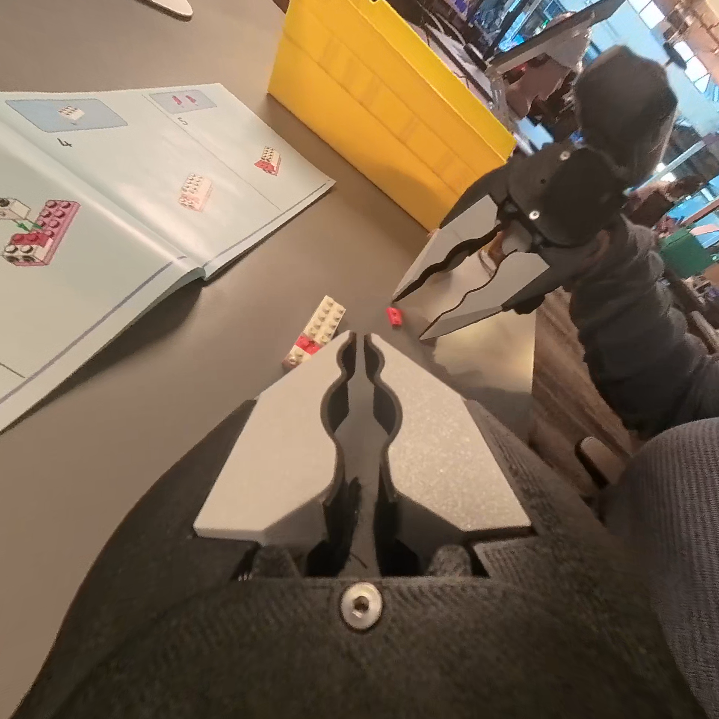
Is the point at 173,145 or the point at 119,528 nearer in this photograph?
the point at 119,528

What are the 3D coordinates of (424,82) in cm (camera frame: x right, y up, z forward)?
(5.7, 24.3, 31.2)

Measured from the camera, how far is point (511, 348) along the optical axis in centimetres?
37.5

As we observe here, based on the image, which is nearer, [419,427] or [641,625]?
[641,625]

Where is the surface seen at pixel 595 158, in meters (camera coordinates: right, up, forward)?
(0.154, 0.130, 0.227)

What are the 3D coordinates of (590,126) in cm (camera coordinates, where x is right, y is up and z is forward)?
(11.8, 11.9, 17.8)

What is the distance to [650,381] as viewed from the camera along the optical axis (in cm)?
33.2

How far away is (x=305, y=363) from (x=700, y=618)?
0.741 feet

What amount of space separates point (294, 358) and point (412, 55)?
480mm

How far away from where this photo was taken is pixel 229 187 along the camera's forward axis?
24.2 centimetres

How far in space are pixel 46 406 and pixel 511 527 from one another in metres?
0.153

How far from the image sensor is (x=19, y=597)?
97 mm

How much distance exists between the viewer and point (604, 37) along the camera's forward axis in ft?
13.650

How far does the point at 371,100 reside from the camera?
0.334 meters

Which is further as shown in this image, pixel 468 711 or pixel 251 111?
pixel 251 111

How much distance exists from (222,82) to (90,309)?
28.7 centimetres

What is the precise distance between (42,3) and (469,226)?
1.030 feet

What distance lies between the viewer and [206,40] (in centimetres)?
33.9

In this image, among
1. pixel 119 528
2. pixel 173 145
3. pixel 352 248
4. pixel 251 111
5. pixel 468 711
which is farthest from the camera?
pixel 251 111

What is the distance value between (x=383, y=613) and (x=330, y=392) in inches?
2.29

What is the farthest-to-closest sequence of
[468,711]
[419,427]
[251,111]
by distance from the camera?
[251,111], [419,427], [468,711]

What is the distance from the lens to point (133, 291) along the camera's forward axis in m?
0.146

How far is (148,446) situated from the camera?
134 millimetres
